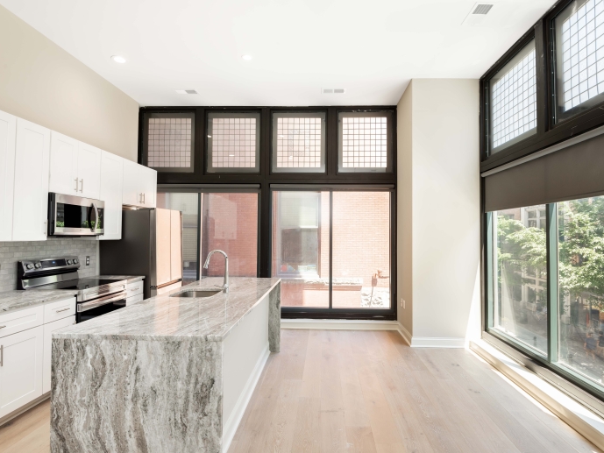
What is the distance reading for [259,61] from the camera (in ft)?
12.0

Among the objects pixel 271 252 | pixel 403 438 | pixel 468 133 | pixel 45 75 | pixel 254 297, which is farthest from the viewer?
pixel 271 252

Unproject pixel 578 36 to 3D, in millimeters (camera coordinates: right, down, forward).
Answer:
(2147, -1478, 2532)

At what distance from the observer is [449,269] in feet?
13.2

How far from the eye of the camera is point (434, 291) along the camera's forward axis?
403 cm

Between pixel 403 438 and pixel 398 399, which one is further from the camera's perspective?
pixel 398 399

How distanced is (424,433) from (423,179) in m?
2.76

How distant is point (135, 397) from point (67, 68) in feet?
11.4

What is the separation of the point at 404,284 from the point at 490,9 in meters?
3.11

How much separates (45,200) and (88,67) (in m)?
1.82

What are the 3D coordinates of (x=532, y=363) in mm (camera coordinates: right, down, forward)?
(2101, 1245, 2981)

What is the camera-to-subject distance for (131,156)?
4834 millimetres

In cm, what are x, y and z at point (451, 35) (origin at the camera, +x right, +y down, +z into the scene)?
(142, -181, 312)

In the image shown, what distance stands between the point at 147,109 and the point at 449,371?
5233 mm

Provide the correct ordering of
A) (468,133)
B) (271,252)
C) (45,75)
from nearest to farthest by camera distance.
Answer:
(45,75) < (468,133) < (271,252)

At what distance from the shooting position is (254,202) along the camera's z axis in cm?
500

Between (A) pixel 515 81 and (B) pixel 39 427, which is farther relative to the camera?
(A) pixel 515 81

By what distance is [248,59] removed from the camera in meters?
3.60

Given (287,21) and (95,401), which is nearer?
(95,401)

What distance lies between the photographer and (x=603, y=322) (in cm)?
227

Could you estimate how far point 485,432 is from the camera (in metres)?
2.27

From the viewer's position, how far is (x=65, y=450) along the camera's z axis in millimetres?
1800

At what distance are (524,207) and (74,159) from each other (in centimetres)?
437
